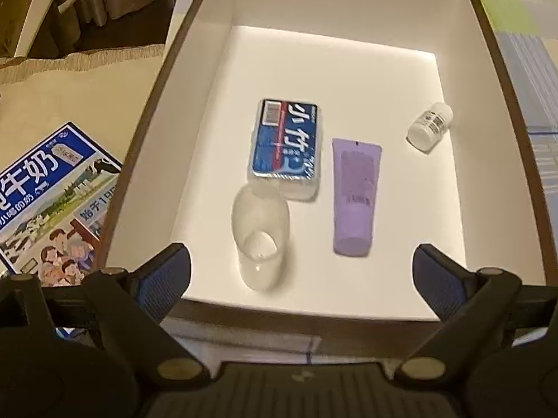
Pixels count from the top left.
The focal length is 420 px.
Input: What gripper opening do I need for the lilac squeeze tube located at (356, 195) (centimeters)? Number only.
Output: 3.4
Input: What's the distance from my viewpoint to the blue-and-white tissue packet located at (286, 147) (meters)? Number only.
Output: 0.330
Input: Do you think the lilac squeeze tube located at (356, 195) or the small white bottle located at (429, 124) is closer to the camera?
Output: lilac squeeze tube
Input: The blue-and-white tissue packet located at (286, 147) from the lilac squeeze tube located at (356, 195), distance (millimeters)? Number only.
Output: 66
